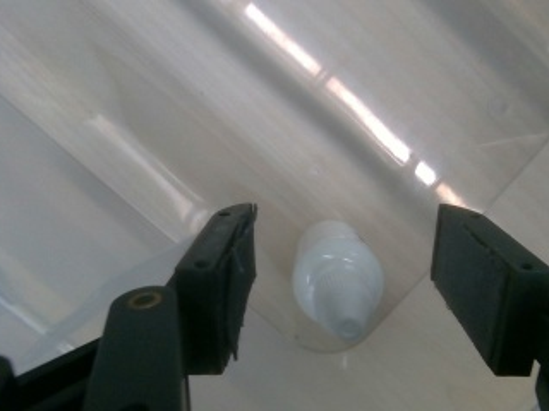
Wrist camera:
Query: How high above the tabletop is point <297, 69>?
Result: 0 mm
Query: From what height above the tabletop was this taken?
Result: 176 mm
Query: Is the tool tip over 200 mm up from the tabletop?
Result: nope
